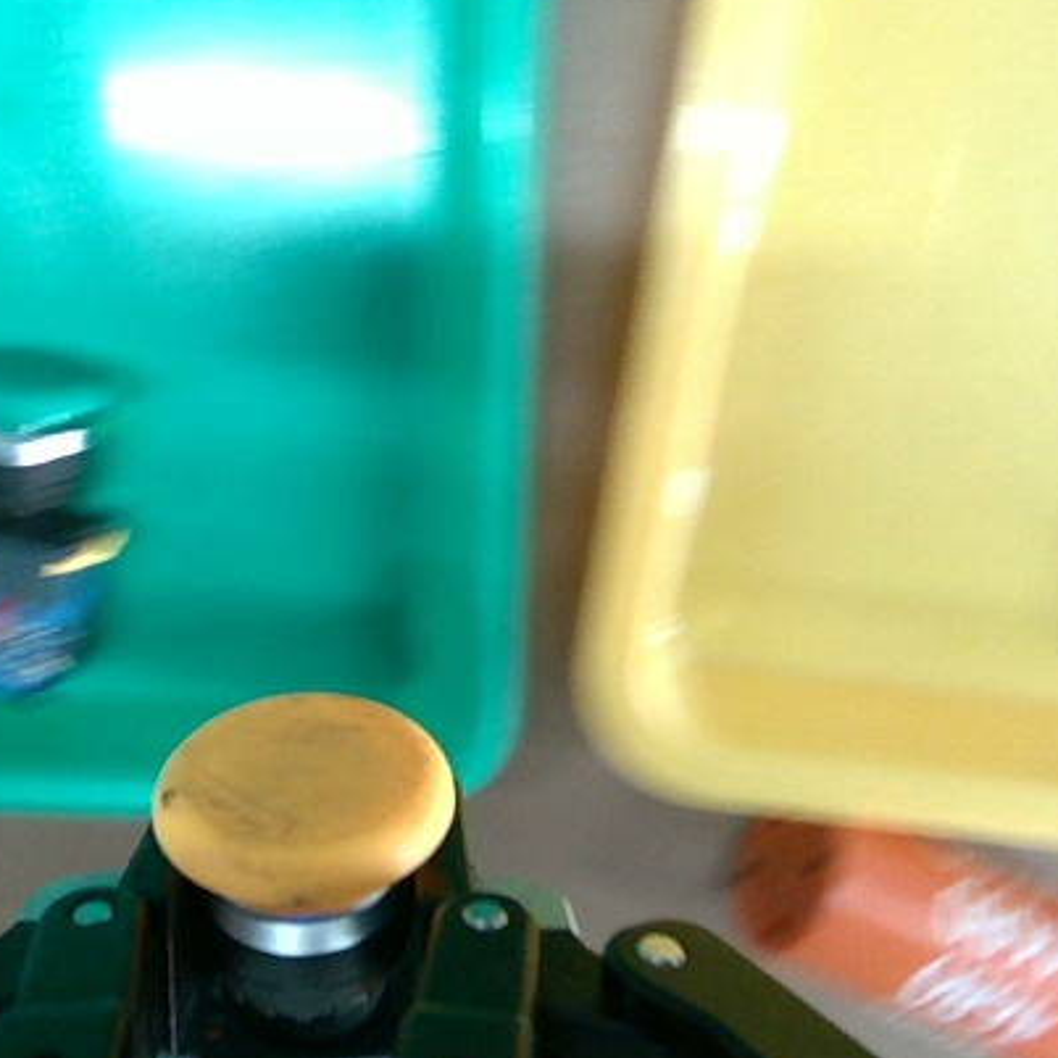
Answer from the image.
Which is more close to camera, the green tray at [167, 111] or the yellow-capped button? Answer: The nearer one is the yellow-capped button.
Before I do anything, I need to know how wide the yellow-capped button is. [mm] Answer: Approximately 37 mm.
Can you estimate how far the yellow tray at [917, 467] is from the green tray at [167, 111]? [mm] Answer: I'd say 198 mm.
